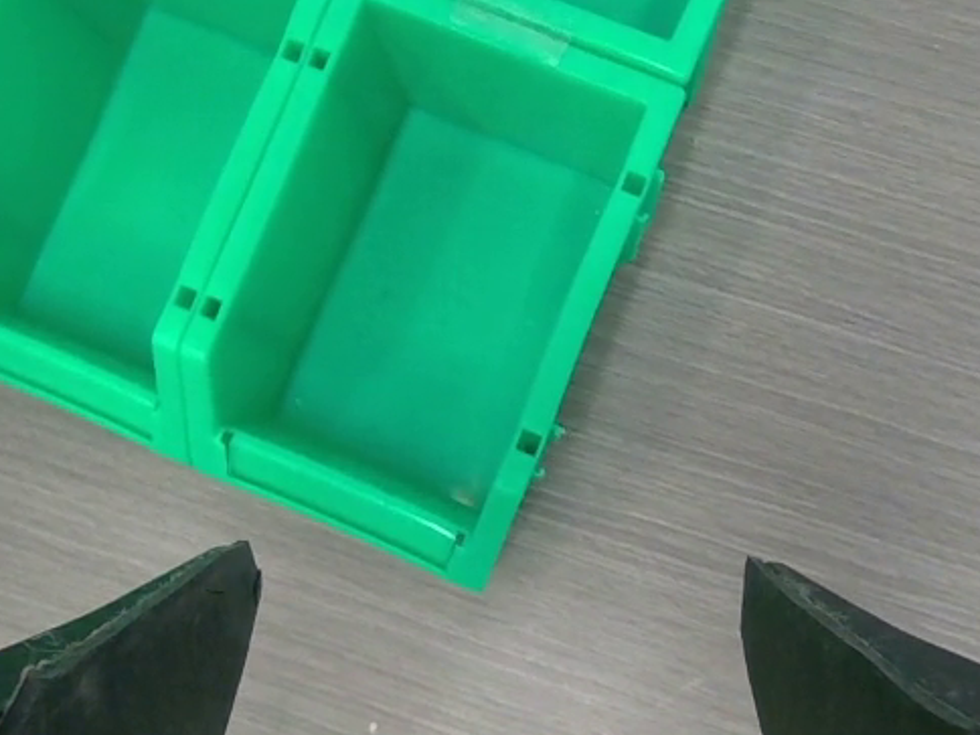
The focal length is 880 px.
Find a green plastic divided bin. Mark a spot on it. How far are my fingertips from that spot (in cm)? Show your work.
Where the fingertips would meet: pixel (493, 576), depth ≈ 14.9 cm
Green plastic divided bin: pixel (454, 189), depth ≈ 36.3 cm
Ahead = object depth - fingertip depth = 36.3 - 14.9 = 21.4 cm
Right of the fingertips ≈ -2.1 cm
Down from the fingertips ≈ -13.6 cm
Straight-line distance = sqrt(ahead^2 + right^2 + down^2) = sqrt(21.4^2 + (-2.1)^2 + (-13.6)^2) = 25.4 cm
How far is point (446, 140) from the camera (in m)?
0.36
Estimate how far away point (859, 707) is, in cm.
10.1
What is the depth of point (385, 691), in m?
0.36
